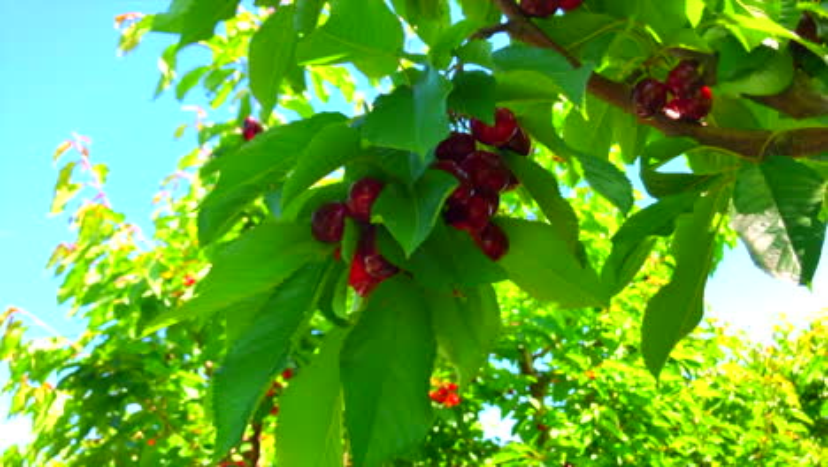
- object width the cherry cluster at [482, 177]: 41 mm
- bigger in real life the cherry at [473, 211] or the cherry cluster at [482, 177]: the cherry cluster
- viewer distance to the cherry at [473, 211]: 604 mm
